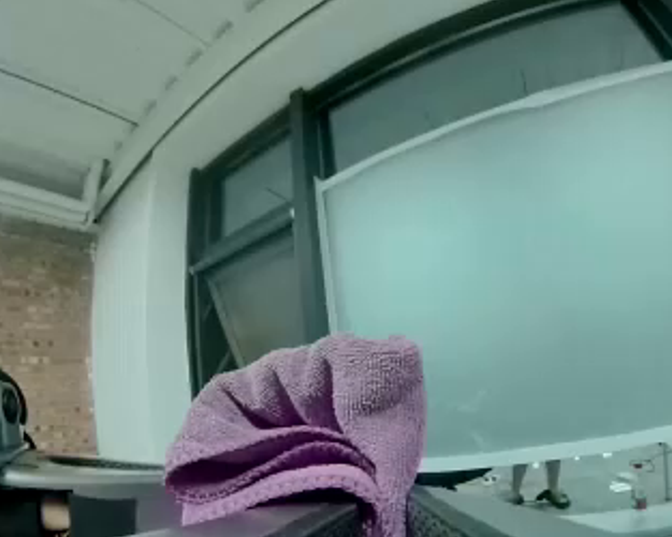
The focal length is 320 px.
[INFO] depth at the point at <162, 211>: 190.5 cm
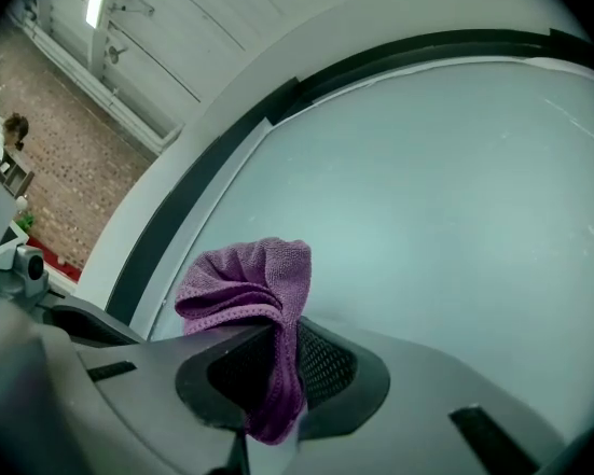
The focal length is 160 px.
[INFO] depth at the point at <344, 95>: 39.7 cm
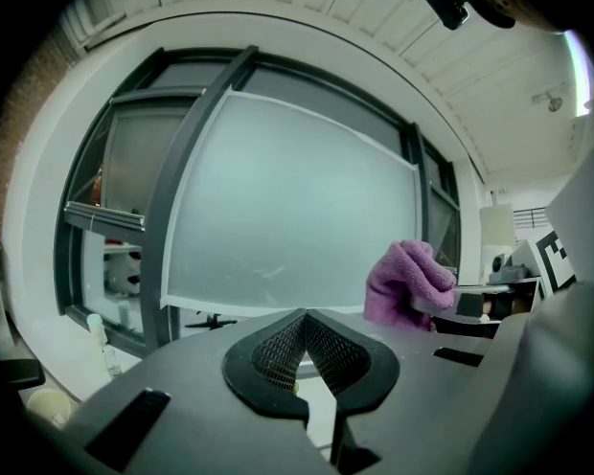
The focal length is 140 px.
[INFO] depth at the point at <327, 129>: 81.9 cm
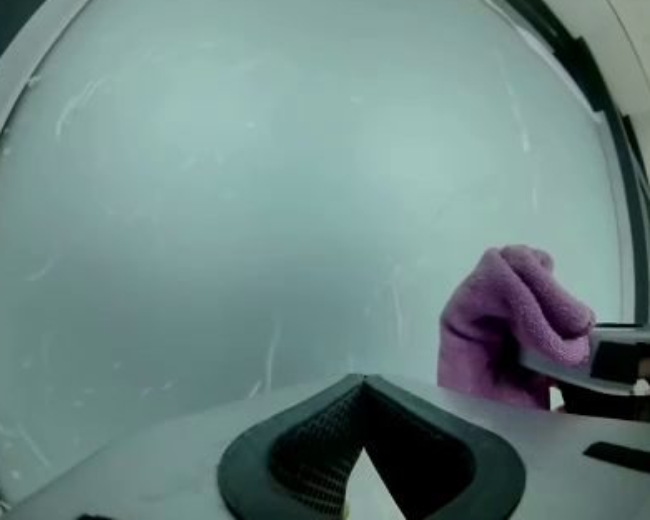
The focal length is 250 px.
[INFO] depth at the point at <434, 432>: 6.3 cm
